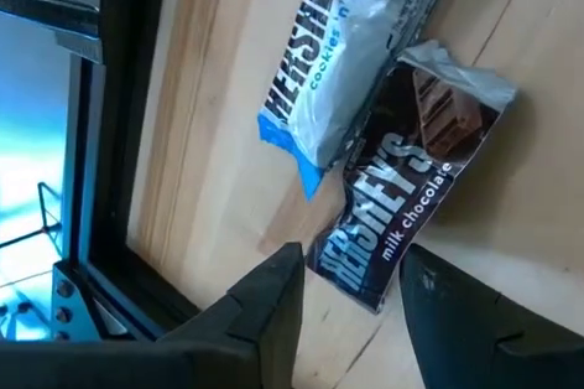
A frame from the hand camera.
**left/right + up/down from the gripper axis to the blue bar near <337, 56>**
You'd move 0.6 cm to the left and 5.4 cm up.

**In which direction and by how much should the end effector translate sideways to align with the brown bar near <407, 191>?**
1.3 cm to the right, more or less.

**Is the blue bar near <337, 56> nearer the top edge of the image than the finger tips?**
Yes.

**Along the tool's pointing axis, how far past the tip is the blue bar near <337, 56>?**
1.0 cm.

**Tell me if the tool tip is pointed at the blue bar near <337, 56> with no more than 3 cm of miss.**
No

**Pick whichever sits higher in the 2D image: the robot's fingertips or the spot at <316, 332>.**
The robot's fingertips are higher in the 2D image.

